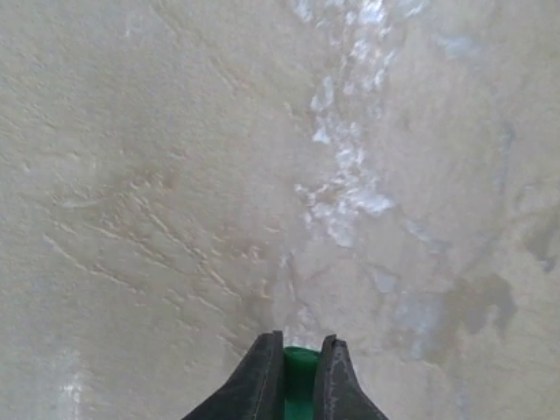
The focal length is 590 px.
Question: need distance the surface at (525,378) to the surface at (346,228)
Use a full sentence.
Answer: Measured in 3D, the distance from the surface at (525,378) to the surface at (346,228) is 9.1 cm.

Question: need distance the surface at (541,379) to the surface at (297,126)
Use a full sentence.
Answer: Measured in 3D, the distance from the surface at (541,379) to the surface at (297,126) is 12.9 cm.

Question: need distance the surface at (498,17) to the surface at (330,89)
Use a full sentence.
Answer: Measured in 3D, the distance from the surface at (498,17) to the surface at (330,89) is 6.1 cm.

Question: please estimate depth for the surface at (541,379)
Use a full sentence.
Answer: The z-distance from the camera to the surface at (541,379) is 20.4 cm.

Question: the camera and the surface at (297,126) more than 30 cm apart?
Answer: No

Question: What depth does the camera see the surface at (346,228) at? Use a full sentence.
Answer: In this image, the depth of the surface at (346,228) is roughly 18.2 cm.

